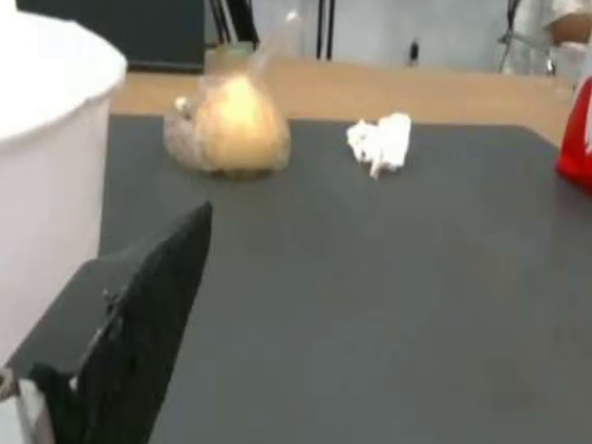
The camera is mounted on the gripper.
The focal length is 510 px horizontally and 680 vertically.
Input: How much is the width of the white tissue at [378, 143] (centimetres)?
Output: About 5 centimeters
Input: Need depth of the white tissue at [378, 143] from the camera. Answer in centimetres.
Output: About 47 centimeters
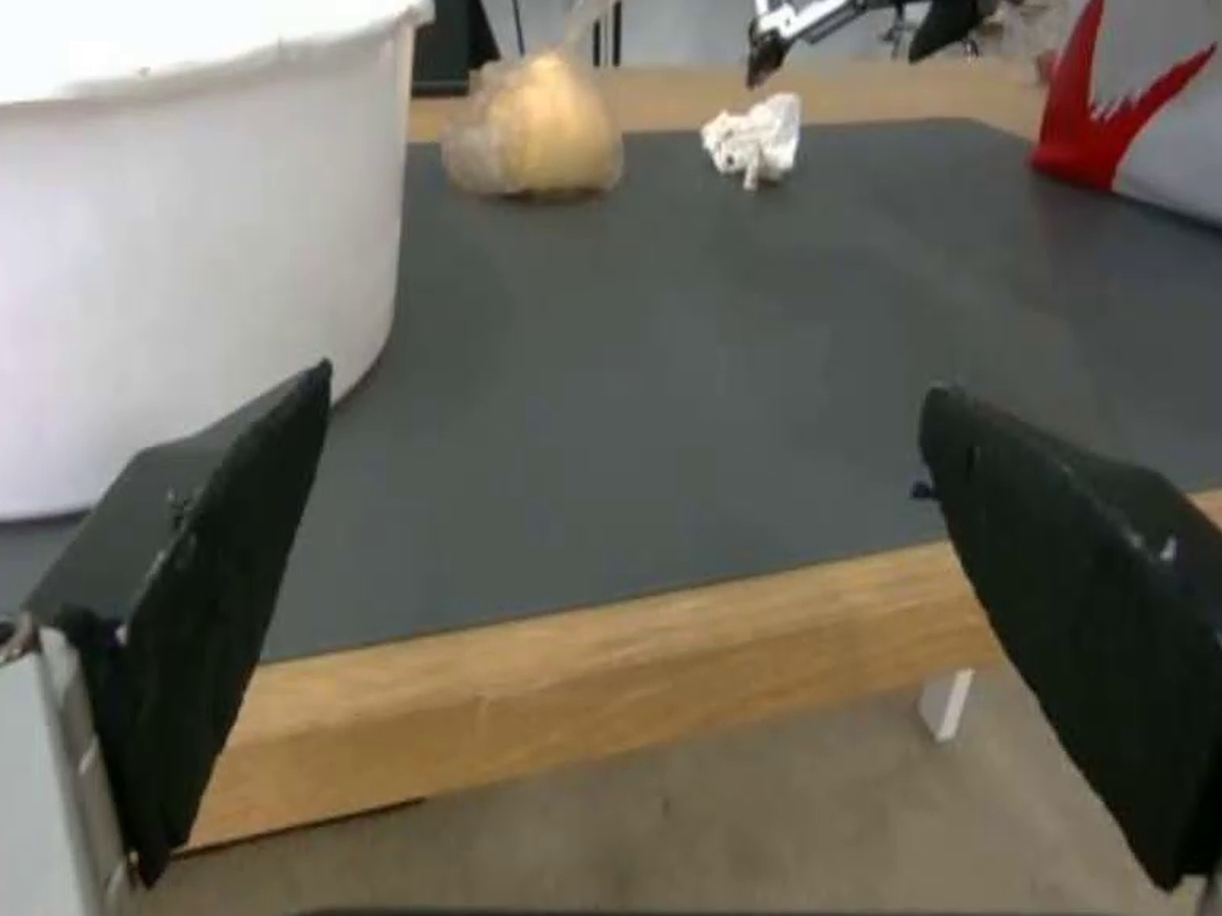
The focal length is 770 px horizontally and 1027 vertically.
Input: Need depth of the small bag at [534, 129] from the camera. Answer in centimetres.
Output: About 41 centimeters
